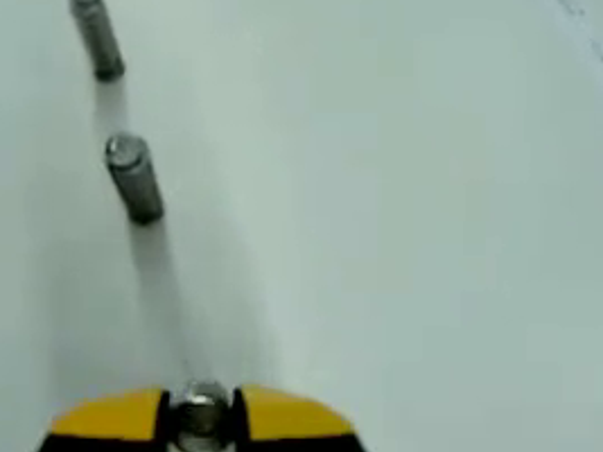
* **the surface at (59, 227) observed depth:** 18 cm
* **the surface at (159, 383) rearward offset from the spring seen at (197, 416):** 6 cm
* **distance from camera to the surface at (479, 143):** 23 cm
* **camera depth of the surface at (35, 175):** 19 cm
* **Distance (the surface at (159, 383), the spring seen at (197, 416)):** 7 cm
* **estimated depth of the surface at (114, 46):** 19 cm
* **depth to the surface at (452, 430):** 18 cm
